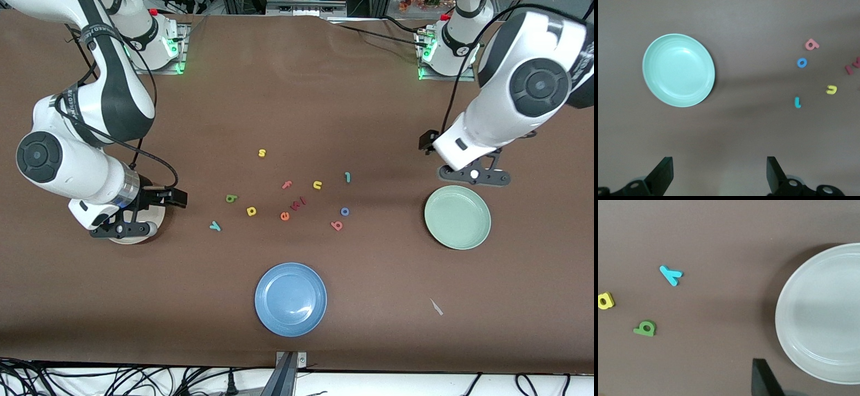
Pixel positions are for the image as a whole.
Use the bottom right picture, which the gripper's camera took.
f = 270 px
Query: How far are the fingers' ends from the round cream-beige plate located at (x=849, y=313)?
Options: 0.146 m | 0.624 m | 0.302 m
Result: 0.302 m
